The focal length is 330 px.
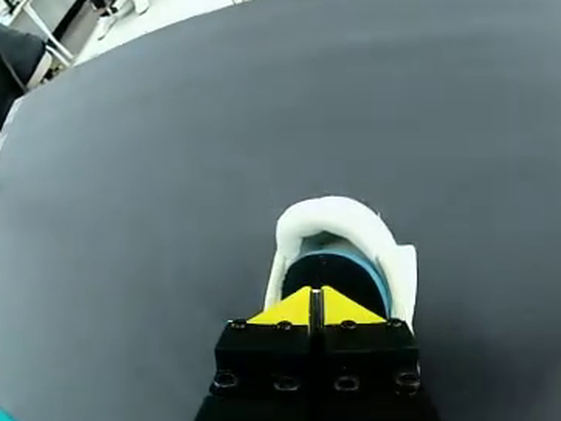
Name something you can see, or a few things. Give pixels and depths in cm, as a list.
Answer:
- white heel collar (344, 232): 13.6 cm

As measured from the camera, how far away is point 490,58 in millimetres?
259

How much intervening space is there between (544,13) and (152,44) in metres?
0.575

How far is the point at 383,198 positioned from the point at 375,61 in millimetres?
152

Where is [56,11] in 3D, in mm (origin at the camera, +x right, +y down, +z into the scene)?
(-2627, -2057, 2525)

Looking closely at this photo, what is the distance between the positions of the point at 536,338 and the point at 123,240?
391 millimetres

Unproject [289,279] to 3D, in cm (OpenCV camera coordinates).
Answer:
(0.4, 3.3, 15.5)

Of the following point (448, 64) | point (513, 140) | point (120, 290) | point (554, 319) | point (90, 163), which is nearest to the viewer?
point (554, 319)

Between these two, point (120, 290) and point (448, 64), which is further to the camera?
point (120, 290)

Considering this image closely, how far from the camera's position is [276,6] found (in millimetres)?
382

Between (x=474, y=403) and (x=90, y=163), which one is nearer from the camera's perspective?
(x=474, y=403)

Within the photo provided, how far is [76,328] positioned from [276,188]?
0.288 metres

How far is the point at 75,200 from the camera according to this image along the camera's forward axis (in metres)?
0.379

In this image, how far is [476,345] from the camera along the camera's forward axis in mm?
193

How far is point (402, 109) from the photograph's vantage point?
0.273 meters

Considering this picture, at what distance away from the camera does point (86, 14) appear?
265.4cm

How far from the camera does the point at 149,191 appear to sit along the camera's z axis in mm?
336

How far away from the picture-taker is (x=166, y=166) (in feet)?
1.116
